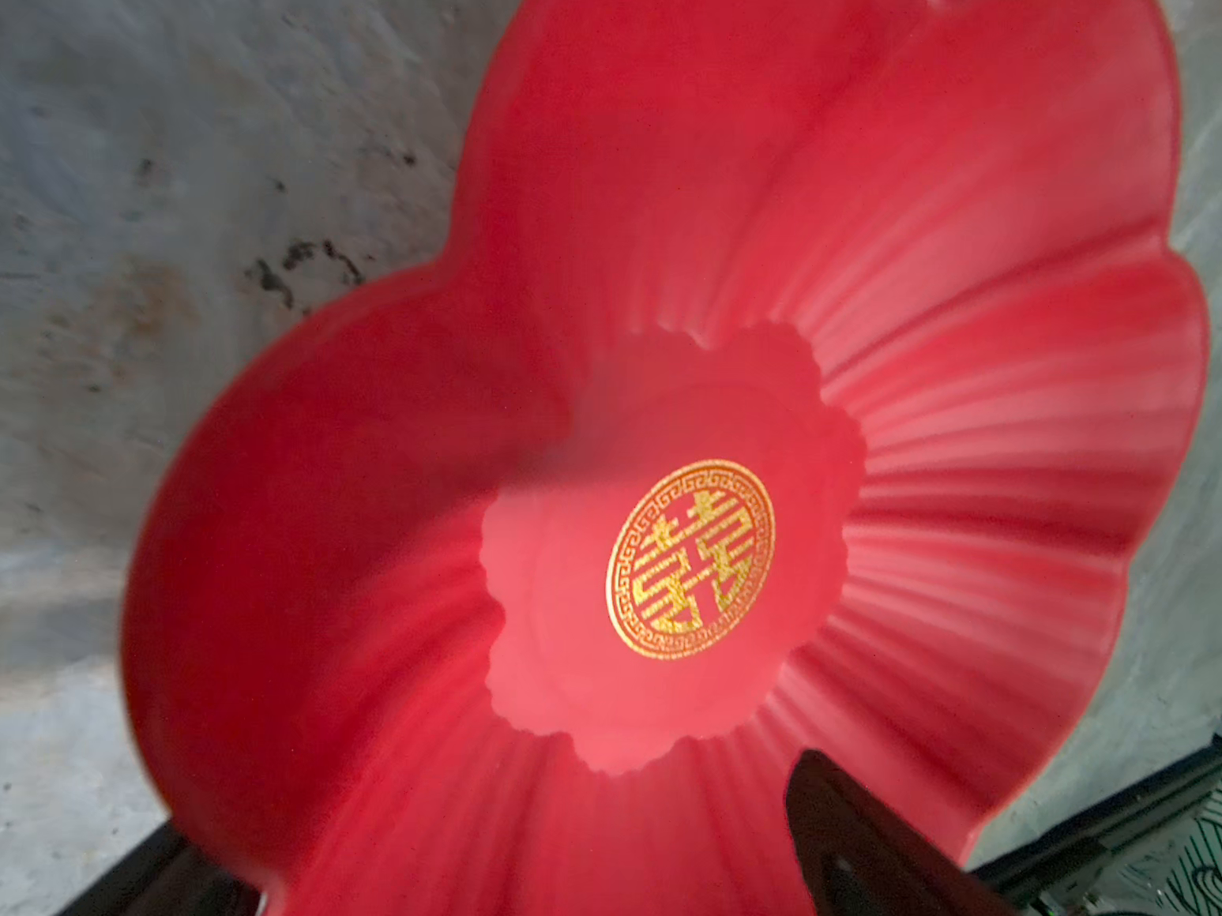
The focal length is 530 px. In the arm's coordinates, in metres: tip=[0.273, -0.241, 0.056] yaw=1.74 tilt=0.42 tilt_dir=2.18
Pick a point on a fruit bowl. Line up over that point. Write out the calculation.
Fruit bowl: pixel (686, 188)
Where the gripper would land: (470, 634)
Gap right in the image ≈ 0.050 m
Gap up in the image ≈ 0.095 m
Image right, in the arm's axes = (cos(yaw), sin(yaw)) = (cos(1.74), sin(1.74)) = (-0.168, 0.986)
Image up, in the arm's axes = (-sin(yaw), cos(yaw)) = (-0.986, -0.168)
Move = gap right × image right + gap up × image up = 0.050 × (-0.168, 0.986) + 0.095 × (-0.986, -0.168) = (-0.102, 0.033) m
New position = tip + move = (0.273, -0.241) + (-0.102, 0.033) = (0.171, -0.208) m
Length of the move = √((-0.102)² + 0.033²) = 0.107 m
Already lined up (within 0.02 m)? 0.107 ≥ 0.02, so no
